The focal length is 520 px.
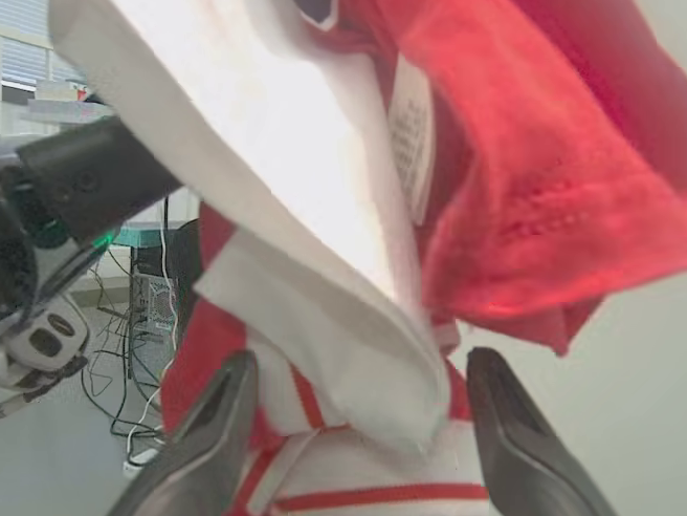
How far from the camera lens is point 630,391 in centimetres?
62.9

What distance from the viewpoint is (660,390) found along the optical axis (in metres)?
0.613

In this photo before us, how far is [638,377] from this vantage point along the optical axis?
62.5 centimetres

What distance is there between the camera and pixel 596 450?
646 mm

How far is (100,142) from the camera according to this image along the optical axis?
15.4 cm

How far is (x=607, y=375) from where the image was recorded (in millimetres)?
643
